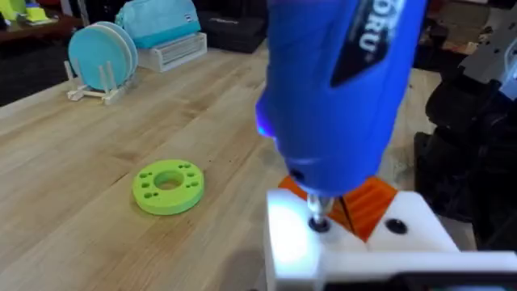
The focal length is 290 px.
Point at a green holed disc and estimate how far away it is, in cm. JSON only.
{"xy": [170, 181], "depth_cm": 40.6}
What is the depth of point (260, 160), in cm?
46.6
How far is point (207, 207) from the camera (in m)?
0.379
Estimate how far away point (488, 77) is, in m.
0.342
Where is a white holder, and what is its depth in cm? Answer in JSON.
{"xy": [81, 90], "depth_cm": 58.4}
